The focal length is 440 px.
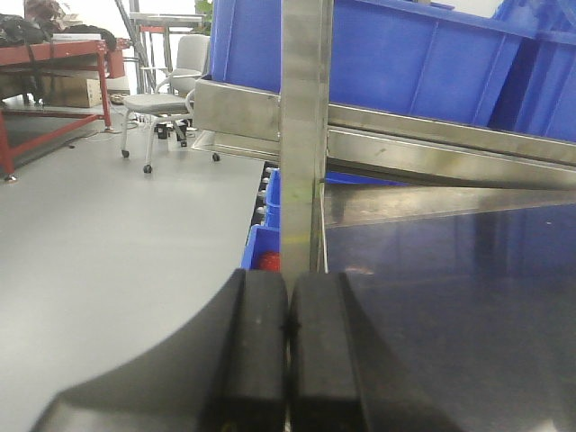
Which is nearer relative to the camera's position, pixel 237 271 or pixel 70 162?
pixel 237 271

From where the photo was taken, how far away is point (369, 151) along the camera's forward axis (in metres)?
0.615

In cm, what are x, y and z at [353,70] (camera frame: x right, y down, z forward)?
(11.0, -18.4, 65.6)

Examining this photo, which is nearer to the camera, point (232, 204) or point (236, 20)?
point (236, 20)

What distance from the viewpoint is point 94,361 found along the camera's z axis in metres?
1.307

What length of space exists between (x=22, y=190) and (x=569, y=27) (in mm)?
2644

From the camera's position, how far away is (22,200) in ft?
7.833

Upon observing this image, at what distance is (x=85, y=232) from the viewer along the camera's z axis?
2017mm

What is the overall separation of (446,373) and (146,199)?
2.261 metres

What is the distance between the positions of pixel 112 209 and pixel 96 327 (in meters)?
0.952

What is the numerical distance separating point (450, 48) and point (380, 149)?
19.6 cm

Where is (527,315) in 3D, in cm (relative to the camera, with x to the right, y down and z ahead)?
(18.8, 9.1, 33.7)

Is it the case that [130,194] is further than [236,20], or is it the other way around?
[130,194]

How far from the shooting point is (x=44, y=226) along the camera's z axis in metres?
2.082

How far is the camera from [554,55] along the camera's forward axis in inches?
25.44

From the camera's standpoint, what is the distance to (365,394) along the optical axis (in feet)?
0.226

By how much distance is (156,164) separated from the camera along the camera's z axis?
2.954m

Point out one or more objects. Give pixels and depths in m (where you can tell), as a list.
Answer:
- red table (75, 49)
- steel shelf post (306, 108): 0.585 m
- chair (166, 100)
